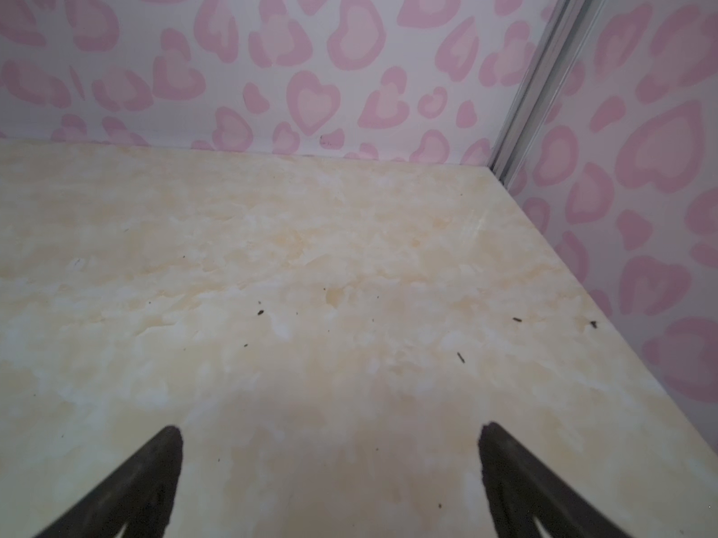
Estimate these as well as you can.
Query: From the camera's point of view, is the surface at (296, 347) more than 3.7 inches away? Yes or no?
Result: Yes
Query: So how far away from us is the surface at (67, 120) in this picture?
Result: That's 37.6 centimetres.
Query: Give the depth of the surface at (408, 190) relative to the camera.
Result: I'd say 39.3 centimetres.
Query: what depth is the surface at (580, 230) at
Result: The surface at (580, 230) sits about 38.8 centimetres away.
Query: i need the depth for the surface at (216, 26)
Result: Somewhere near 34.2 centimetres.
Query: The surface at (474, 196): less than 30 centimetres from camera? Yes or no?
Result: No
